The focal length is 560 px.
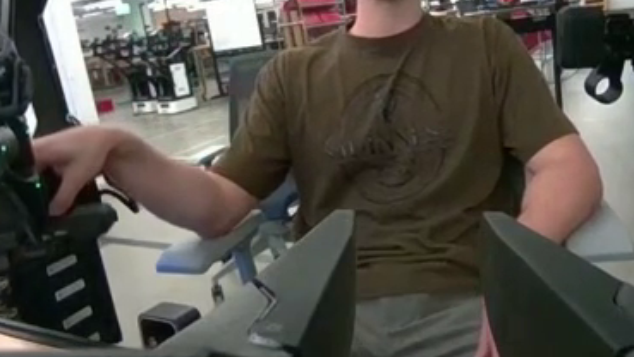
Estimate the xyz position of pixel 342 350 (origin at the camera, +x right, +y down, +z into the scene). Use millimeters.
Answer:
(4, 26, 87)

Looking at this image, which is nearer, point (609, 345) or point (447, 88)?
point (609, 345)

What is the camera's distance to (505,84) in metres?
0.676

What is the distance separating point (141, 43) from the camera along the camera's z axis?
14.495ft

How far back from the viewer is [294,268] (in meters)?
0.081

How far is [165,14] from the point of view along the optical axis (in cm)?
441.6

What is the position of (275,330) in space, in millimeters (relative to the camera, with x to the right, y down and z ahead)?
(-4, 17, 64)

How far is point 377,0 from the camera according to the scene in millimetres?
693

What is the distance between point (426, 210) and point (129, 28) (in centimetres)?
425.5

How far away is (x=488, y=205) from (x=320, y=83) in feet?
0.873

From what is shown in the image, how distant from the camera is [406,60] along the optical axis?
2.259ft

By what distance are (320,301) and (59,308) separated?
83.9 cm

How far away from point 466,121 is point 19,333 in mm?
535

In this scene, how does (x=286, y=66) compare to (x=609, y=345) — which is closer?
(x=609, y=345)

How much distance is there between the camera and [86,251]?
858mm

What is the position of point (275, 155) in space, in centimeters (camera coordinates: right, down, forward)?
(-5.2, -3.1, 73.8)

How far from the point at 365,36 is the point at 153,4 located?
408.1 cm

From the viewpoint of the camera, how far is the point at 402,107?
2.244 ft

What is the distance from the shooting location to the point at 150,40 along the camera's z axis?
14.433 feet

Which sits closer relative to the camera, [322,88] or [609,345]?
[609,345]

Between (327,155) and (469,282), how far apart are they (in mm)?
235
